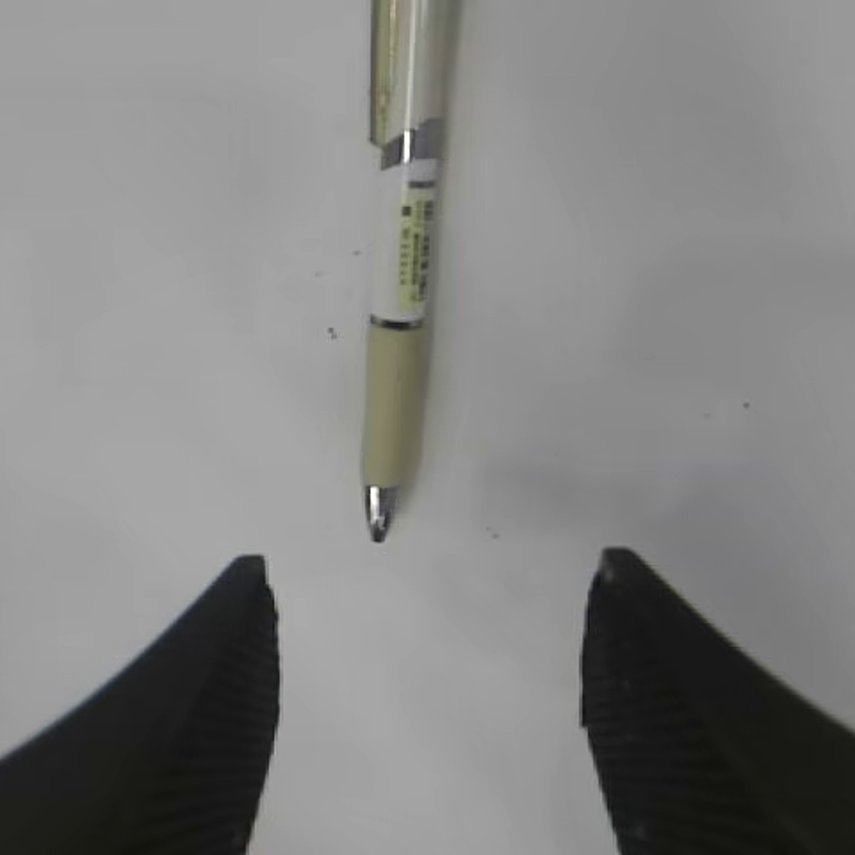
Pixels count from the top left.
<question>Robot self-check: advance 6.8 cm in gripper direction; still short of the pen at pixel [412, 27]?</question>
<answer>Yes</answer>
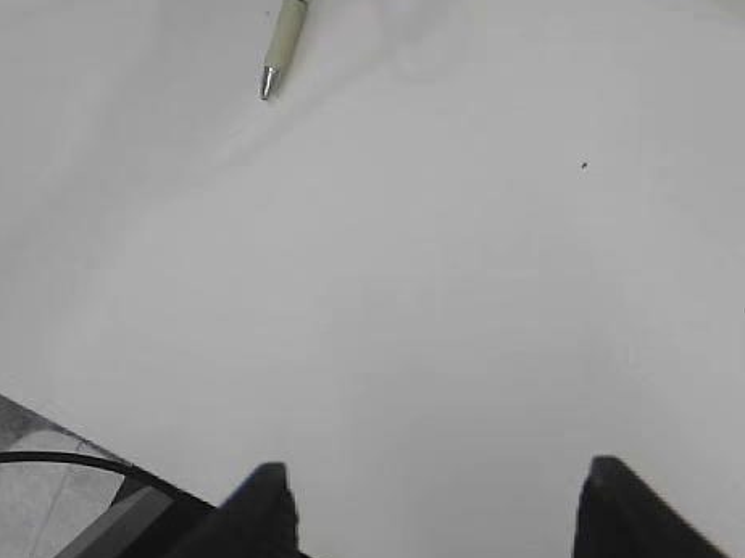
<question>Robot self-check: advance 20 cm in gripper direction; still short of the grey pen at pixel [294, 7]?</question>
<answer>Yes</answer>
